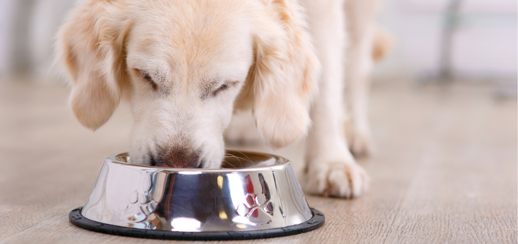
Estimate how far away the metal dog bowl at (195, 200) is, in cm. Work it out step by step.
Endpoints: (68, 215), (324, 215)
Real size ≈ 21.4 cm
Size in pixels = 324 − 68 = 256 px
Focal length ≈ 1050 px
Distance = focal length × real size / size in pixels = 1050 × 21.4 / 256 = 87.8 cm
